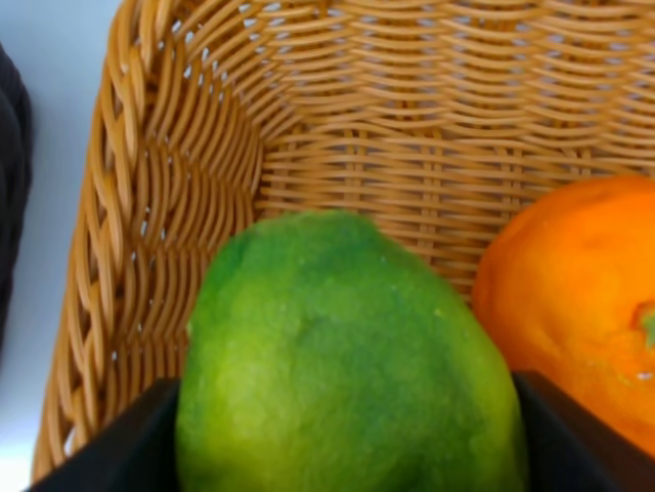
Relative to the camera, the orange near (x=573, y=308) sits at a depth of 0.145 m.
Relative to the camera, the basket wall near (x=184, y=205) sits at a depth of 0.173 m.
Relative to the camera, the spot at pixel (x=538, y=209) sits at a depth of 0.164 m.
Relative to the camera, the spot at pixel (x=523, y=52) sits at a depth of 0.178 m.
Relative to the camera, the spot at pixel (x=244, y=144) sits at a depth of 0.198 m.
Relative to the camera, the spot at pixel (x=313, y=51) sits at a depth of 0.185 m.
